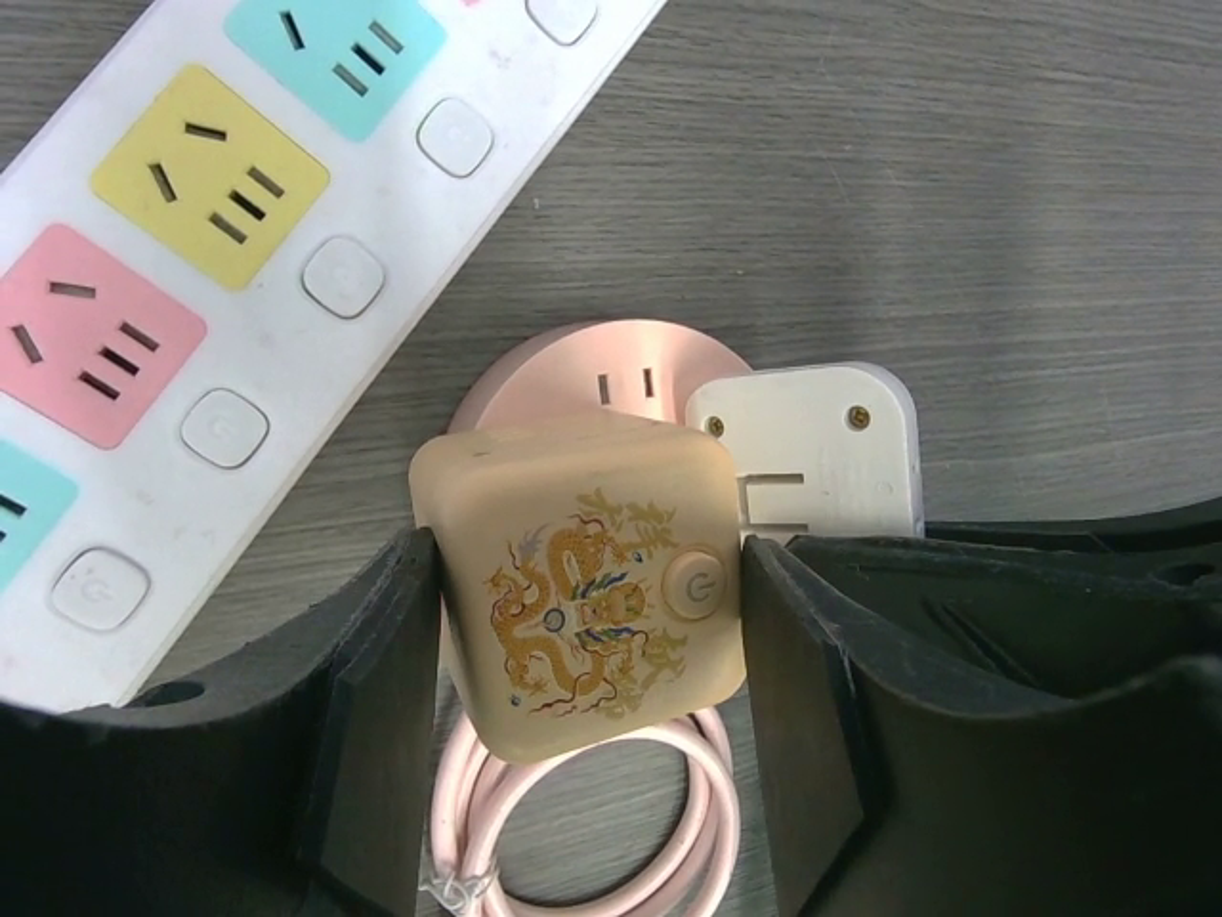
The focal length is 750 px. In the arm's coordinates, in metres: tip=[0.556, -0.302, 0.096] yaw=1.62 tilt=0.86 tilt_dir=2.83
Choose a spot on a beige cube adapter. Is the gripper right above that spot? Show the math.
Beige cube adapter: pixel (587, 526)
Spot straight below the gripper: (596, 554)
Offset right in the picture ≈ -0.008 m
Offset up in the picture ≈ 0.008 m
Picture right, in the arm's axes = (cos(yaw), sin(yaw)) = (cos(1.62), sin(1.62)) = (-0.049, 0.999)
Picture up, in the arm's axes = (-sin(yaw), cos(yaw)) = (-0.999, -0.049)
Move = offset right × picture right + offset up × picture up = -0.008 × (-0.049, 0.999) + 0.008 × (-0.999, -0.049) = (-0.008, -0.008) m
New position = tip + move = (0.556, -0.302) + (-0.008, -0.008) = (0.548, -0.310) m
Distance to move = √((-0.008)² + (-0.008)²) = 0.011 m
Lined up (within 0.02 m)? 0.011 < 0.02, so yes
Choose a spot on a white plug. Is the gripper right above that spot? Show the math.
White plug: pixel (821, 438)
Spot straight below the gripper: (596, 554)
Offset right in the picture ≈ 0.061 m
Offset up in the picture ≈ 0.021 m
Picture right, in the arm's axes = (cos(yaw), sin(yaw)) = (cos(1.62), sin(1.62)) = (-0.049, 0.999)
Picture up, in the arm's axes = (-sin(yaw), cos(yaw)) = (-0.999, -0.049)
Move = offset right × picture right + offset up × picture up = 0.061 × (-0.049, 0.999) + 0.021 × (-0.999, -0.049) = (-0.024, 0.060) m
New position = tip + move = (0.556, -0.302) + (-0.024, 0.060) = (0.532, -0.242) m
Distance to move = √((-0.024)² + 0.060²) = 0.065 m
Lined up (within 0.02 m)? 0.065 ≥ 0.02, so no
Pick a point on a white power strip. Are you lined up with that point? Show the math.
White power strip: pixel (235, 220)
Spot straight below the gripper: (596, 554)
Offset right in the picture ≈ -0.065 m
Offset up in the picture ≈ 0.068 m
Picture right, in the arm's axes = (cos(yaw), sin(yaw)) = (cos(1.62), sin(1.62)) = (-0.049, 0.999)
Picture up, in the arm's axes = (-sin(yaw), cos(yaw)) = (-0.999, -0.049)
Move = offset right × picture right + offset up × picture up = -0.065 × (-0.049, 0.999) + 0.068 × (-0.999, -0.049) = (-0.065, -0.068) m
New position = tip + move = (0.556, -0.302) + (-0.065, -0.068) = (0.491, -0.370) m
Distance to move = √((-0.065)² + (-0.068)²) = 0.094 m
Lined up (within 0.02 m)? 0.094 ≥ 0.02, so no
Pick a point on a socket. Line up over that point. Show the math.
Socket: pixel (201, 172)
Spot straight below the gripper: (596, 554)
Offset right in the picture ≈ -0.070 m
Offset up in the picture ≈ 0.078 m
Picture right, in the arm's axes = (cos(yaw), sin(yaw)) = (cos(1.62), sin(1.62)) = (-0.049, 0.999)
Picture up, in the arm's axes = (-sin(yaw), cos(yaw)) = (-0.999, -0.049)
Move = offset right × picture right + offset up × picture up = -0.070 × (-0.049, 0.999) + 0.078 × (-0.999, -0.049) = (-0.074, -0.074) m
New position = tip + move = (0.556, -0.302) + (-0.074, -0.074) = (0.482, -0.376) m
Distance to move = √((-0.074)² + (-0.074)²) = 0.105 m
Lined up to begin with (within 0.02 m)? 0.105 ≥ 0.02, so no
